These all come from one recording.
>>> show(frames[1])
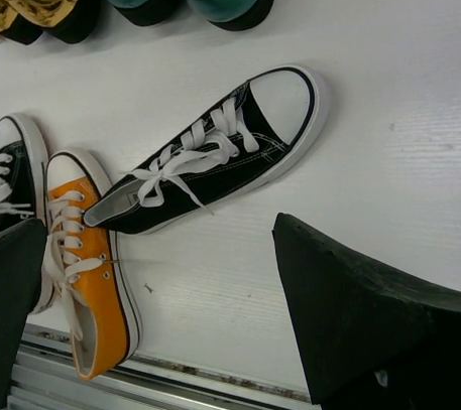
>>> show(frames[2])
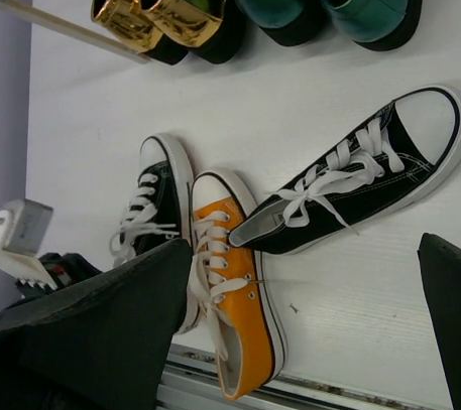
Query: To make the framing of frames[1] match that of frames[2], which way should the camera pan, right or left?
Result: left
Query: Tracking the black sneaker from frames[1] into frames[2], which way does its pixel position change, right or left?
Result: right
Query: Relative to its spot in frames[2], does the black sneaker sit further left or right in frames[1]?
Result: left
